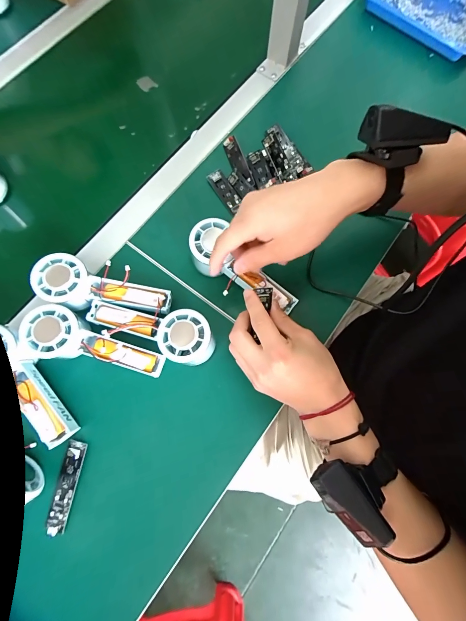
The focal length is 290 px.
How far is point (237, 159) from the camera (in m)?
0.418
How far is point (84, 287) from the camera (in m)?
0.326
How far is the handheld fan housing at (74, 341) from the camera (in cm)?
33.9
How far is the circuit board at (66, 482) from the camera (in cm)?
32.2
